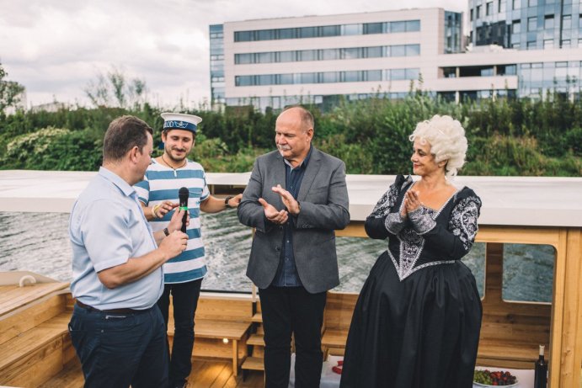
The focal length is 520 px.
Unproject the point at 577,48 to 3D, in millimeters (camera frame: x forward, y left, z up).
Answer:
(42719, -23458, 11936)

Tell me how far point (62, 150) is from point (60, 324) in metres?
15.1

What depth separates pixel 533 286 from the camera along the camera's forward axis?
23.1 ft

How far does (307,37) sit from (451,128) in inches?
1873

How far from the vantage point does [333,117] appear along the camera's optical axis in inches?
746

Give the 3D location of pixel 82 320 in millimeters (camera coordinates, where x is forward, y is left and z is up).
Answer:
(1970, 789, -477)

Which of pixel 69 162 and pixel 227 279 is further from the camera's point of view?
pixel 69 162

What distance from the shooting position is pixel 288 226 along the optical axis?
8.56ft

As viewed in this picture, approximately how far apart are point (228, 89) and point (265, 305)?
48332 millimetres

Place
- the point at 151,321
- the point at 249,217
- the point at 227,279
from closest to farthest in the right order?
the point at 151,321
the point at 249,217
the point at 227,279

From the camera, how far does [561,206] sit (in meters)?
2.68

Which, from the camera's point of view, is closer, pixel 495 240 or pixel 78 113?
pixel 495 240

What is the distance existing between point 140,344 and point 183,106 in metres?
18.0

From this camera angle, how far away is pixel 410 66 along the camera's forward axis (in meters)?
45.2

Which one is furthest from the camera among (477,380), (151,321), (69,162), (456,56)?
(456,56)

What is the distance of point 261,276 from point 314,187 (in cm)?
52

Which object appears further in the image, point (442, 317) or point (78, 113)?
point (78, 113)

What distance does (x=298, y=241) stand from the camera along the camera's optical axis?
8.38 feet

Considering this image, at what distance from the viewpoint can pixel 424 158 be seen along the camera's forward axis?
7.75ft

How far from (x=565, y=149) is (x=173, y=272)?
53.0 ft

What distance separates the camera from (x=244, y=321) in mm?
3822

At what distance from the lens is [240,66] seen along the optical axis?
1944 inches

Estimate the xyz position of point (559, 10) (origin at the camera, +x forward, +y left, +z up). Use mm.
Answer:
(48938, -25213, 17230)
